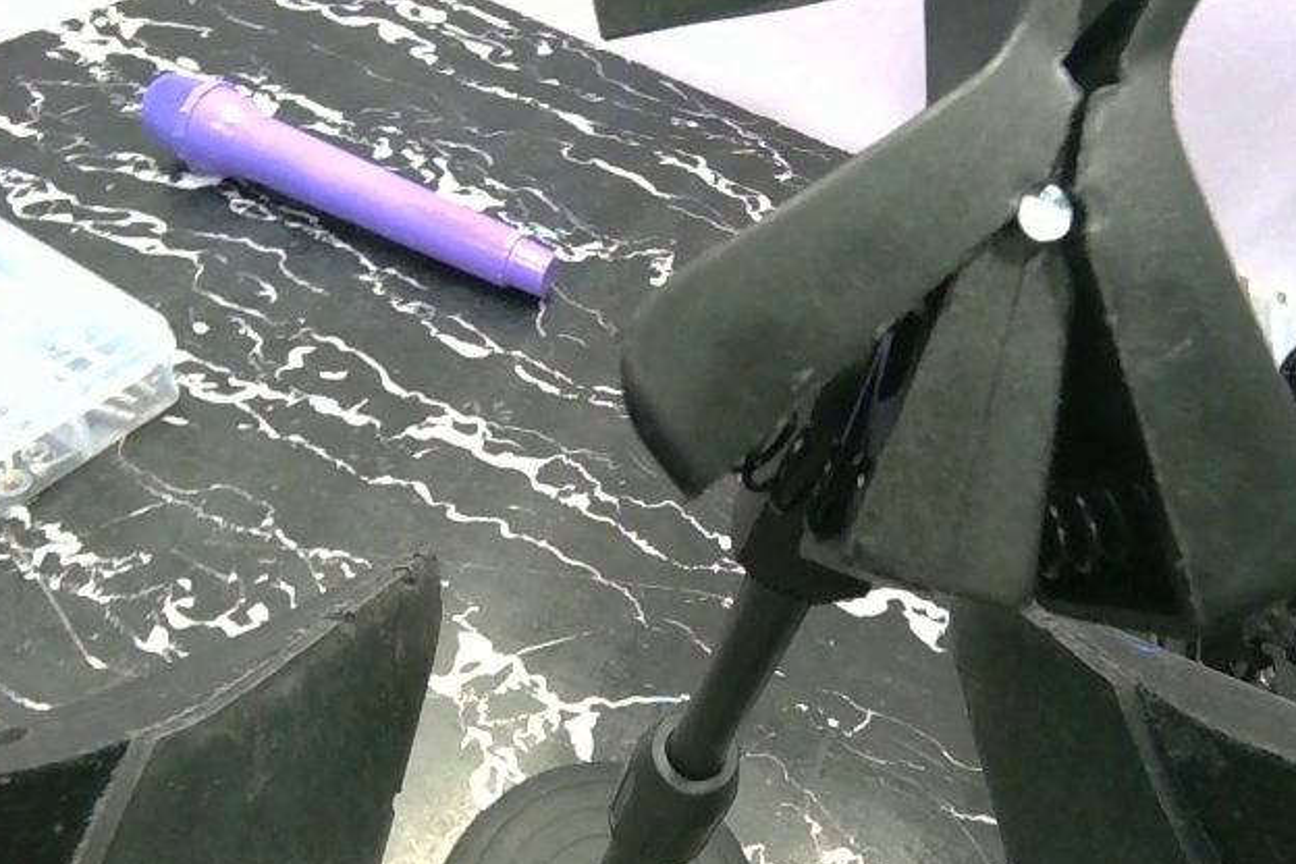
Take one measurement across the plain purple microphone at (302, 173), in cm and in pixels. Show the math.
True size ≈ 23.4 cm
Edge pixels: (145, 94), (543, 296)
Size in pixels = √((543 − 145)² + (296 − 94)²) = 446 px
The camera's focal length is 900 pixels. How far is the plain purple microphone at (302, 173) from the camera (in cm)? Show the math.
Depth = focal length × true size / size in pixels = 900 × 23.4 / 446 = 47.2 cm
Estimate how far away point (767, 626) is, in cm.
13.9
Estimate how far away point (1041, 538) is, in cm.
7.0
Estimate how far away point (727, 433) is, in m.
0.061
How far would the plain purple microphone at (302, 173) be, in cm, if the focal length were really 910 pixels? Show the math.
Depth = focal length × true size / size in pixels = 910 × 23.4 / 446 = 47.7 cm
